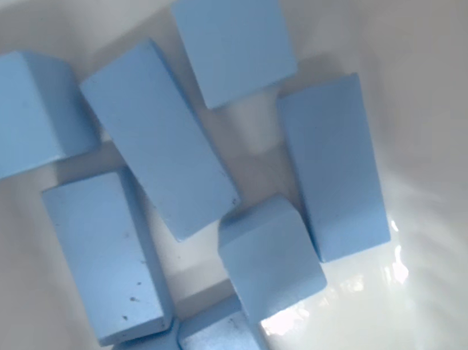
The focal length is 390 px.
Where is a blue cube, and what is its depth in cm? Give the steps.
Location: (93, 209)
Opposite edges: (84, 179), (136, 337)
Apparent size = √((136 − 84)² + (337 − 179)²) = 166 px
Physical size ≈ 5.8 cm
Depth = focal length × physical size ÷ apparent size = 390 × 5.8 ÷ 166 = 13.6 cm
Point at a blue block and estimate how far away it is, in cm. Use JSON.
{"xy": [13, 107], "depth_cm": 11.1}
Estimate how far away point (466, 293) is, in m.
0.14
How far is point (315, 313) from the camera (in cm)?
17.1
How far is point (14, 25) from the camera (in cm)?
13.3
